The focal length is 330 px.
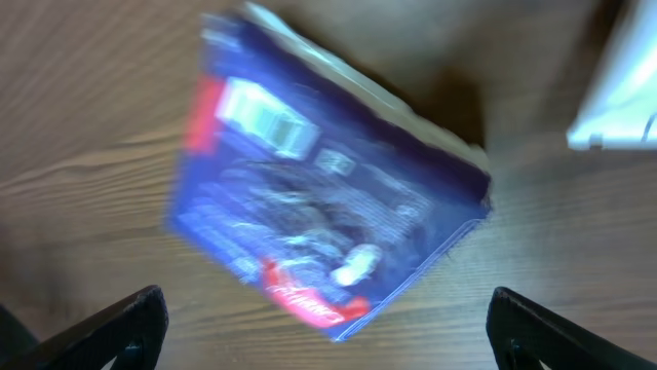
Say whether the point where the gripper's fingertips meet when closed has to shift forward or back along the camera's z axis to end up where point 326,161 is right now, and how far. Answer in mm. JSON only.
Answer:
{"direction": "forward", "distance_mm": 35}

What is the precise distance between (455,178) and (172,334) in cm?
36.1

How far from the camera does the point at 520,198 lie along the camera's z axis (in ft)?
0.557

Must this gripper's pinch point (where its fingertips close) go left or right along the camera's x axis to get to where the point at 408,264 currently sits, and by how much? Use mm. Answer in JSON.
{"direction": "right", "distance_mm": 35}

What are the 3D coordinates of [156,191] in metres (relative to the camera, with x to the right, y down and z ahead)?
(-0.130, 0.006, 0.255)

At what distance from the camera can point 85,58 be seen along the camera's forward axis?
0.701 feet

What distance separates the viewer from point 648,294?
0.566ft

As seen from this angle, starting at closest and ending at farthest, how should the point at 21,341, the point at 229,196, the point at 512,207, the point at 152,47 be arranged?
the point at 229,196 → the point at 512,207 → the point at 152,47 → the point at 21,341

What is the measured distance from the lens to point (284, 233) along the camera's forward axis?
0.151 meters

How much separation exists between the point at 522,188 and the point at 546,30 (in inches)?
2.89

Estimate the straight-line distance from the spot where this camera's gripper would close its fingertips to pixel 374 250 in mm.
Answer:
51

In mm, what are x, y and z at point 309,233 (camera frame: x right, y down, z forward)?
(-7, 22, 147)

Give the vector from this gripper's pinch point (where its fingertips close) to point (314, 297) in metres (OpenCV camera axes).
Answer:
(-0.005, 0.021, 0.069)

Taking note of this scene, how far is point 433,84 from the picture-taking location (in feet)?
0.515

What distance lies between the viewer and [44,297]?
1.378 feet

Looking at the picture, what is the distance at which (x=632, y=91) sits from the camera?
10.1cm

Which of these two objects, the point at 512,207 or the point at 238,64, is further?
the point at 512,207

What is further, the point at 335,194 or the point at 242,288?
the point at 242,288

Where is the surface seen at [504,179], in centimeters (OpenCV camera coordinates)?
(9.1, -0.2, 16.8)

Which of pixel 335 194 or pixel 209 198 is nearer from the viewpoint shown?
pixel 335 194

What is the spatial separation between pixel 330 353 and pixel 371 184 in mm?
216

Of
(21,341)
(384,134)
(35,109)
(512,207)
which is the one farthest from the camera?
(21,341)

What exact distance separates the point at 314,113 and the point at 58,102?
228mm

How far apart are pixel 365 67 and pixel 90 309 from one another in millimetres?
436

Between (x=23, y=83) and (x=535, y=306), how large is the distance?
0.335 metres

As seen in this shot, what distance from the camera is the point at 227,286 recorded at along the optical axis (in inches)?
11.24

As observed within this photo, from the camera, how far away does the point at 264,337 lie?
0.307 m
